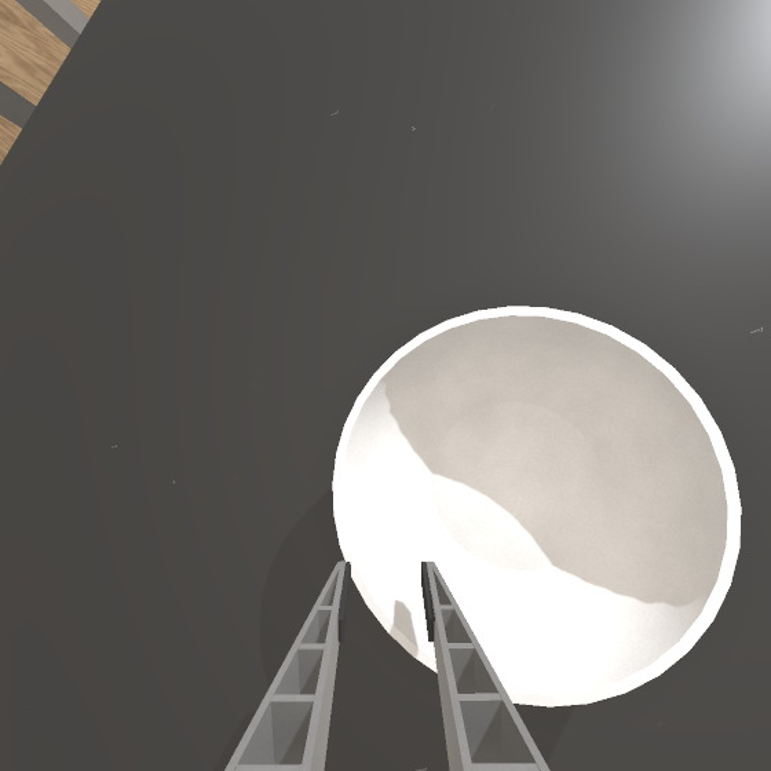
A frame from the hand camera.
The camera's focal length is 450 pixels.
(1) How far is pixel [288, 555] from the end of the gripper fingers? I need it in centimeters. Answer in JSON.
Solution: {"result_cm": 7.2}
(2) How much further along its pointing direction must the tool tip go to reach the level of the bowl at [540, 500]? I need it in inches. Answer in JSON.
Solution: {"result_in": 1.1}
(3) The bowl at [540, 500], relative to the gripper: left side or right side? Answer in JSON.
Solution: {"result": "right"}
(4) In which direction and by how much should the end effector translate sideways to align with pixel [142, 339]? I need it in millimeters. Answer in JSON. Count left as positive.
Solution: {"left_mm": 127}
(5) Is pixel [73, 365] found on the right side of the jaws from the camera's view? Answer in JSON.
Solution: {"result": false}
